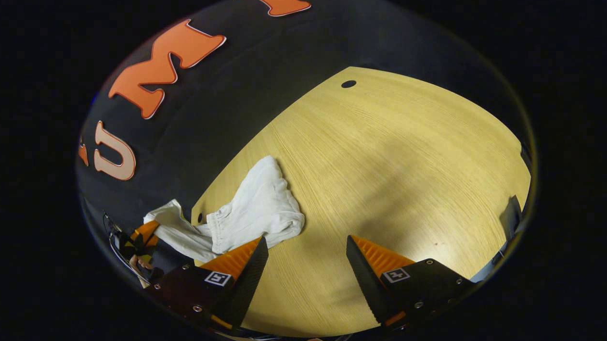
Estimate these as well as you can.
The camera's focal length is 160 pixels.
Question: Tell me how far into the scene the point at (328, 107) sits, measured from the camera.
Answer: 16.6 in

Question: Need depth of the point at (366, 138) from the camera.
Answer: 11.6 in

Question: Am I right that the point at (342, 155) is closer to the camera than the point at (397, 247), or not? (Y/N)
Answer: N

Question: Please report how much more distance separates the camera from the point at (270, 91) than from the point at (357, 184).
Answer: 7.9 in

Question: Guess how far the point at (292, 237) is from the lens.
Answer: 11.2 in

